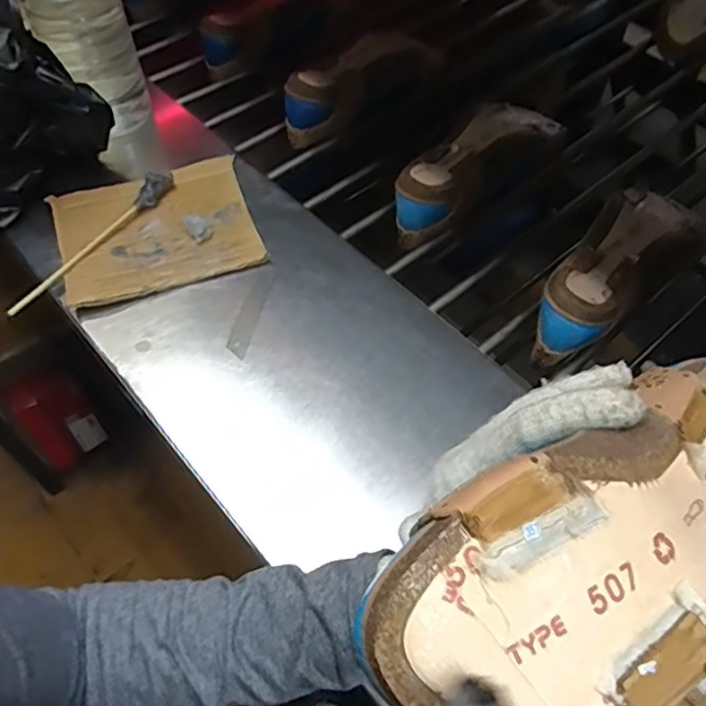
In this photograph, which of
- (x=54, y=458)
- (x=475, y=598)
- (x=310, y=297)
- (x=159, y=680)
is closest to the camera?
(x=475, y=598)

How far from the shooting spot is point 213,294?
53.9cm

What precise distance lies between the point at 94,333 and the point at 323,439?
0.22 meters

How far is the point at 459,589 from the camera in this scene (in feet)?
0.61

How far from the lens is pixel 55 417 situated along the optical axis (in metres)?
1.13

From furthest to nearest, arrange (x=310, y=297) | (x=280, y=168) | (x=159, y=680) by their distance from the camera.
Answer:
(x=280, y=168), (x=310, y=297), (x=159, y=680)

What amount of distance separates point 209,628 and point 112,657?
0.05 meters

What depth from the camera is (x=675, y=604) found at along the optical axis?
20.6 cm

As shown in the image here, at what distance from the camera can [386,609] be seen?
7.12 inches

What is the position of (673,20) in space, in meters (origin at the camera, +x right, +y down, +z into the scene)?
(0.439, -0.456, 0.844)

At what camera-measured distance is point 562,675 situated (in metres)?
0.19

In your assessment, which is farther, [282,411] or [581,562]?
[282,411]

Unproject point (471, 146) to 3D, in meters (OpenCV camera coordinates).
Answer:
(0.125, -0.217, 0.649)

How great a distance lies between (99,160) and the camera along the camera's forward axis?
66.8cm

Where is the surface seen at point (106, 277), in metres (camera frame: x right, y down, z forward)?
(-0.218, -0.067, 0.544)

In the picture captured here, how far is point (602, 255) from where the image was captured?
548 mm

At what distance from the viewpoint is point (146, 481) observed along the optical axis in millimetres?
1350

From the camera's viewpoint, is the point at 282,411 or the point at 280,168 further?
the point at 280,168

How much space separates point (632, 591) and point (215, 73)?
811 millimetres

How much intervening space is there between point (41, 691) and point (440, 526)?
0.689 feet

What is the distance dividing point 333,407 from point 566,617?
298 millimetres

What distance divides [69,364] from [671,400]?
38.88 inches

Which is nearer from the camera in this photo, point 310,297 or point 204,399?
point 204,399
